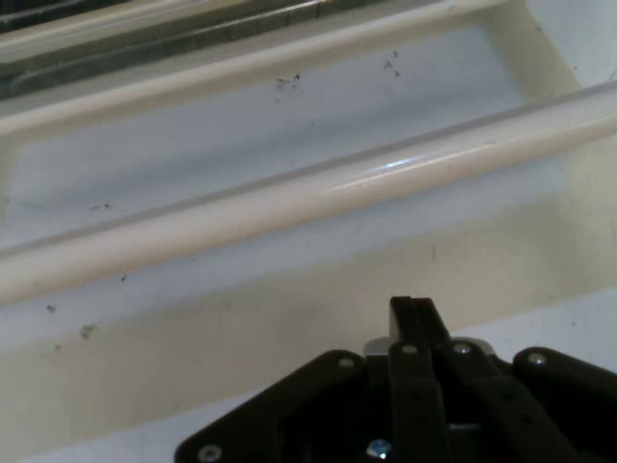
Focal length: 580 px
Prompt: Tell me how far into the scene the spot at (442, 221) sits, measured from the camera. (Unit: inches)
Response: 12.8 inches

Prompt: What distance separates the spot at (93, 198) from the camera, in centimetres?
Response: 36.8 centimetres

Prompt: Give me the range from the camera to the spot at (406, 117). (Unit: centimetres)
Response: 37.6 centimetres

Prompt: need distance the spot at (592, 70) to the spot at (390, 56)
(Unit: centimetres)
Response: 13.0 centimetres

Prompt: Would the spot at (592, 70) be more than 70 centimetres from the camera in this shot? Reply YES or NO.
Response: NO

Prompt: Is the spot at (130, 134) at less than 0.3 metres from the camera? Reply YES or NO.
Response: NO

